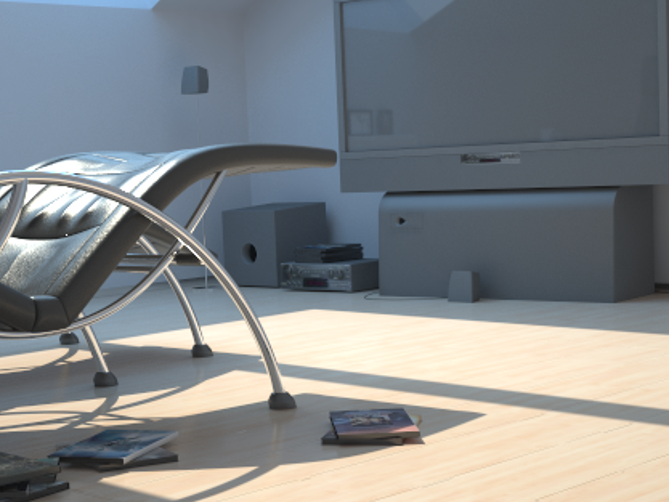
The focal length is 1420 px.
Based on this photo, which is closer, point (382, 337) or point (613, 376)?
point (613, 376)

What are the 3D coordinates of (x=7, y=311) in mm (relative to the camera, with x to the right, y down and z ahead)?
(-748, 139, 3212)

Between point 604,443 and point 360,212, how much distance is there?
448cm

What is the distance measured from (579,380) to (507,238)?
233 centimetres

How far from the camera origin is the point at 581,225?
6164 mm

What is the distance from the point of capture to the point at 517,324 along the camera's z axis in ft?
18.0

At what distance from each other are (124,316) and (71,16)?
177cm

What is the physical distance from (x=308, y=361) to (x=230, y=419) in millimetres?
1029

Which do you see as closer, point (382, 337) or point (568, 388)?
point (568, 388)

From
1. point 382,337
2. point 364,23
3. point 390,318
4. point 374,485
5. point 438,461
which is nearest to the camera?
point 374,485

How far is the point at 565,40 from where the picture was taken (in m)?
6.20

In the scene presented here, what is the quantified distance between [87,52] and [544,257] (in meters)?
2.63

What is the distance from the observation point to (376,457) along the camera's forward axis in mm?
3145

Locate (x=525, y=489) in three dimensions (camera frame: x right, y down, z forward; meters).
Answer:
(0.37, 0.47, 2.80)

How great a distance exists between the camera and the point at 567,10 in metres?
6.18

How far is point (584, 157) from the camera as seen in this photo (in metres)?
6.17

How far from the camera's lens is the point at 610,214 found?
19.9ft

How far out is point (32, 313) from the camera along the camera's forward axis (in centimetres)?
325

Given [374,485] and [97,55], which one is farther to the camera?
[97,55]

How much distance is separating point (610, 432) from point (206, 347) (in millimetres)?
1905

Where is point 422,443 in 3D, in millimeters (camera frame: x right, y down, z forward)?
(203, 444, 3286)

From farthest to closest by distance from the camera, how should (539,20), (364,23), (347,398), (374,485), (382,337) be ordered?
(364,23)
(539,20)
(382,337)
(347,398)
(374,485)

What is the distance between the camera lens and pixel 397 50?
6.72m
